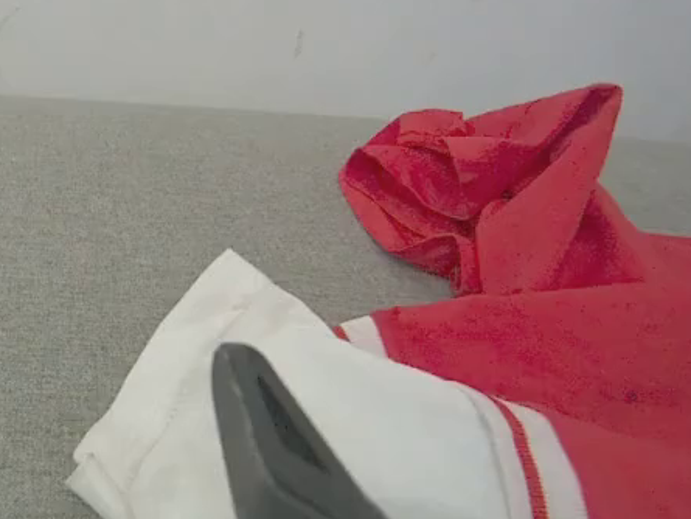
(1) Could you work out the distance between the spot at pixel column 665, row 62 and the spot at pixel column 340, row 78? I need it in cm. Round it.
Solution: 27 cm
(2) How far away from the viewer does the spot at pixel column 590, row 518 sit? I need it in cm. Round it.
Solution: 20 cm
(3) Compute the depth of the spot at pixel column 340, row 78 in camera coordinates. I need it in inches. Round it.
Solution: 26 in
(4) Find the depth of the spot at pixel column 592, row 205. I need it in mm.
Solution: 326 mm
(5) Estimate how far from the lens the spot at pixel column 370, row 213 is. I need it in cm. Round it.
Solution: 37 cm
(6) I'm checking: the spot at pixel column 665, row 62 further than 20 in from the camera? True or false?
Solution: True
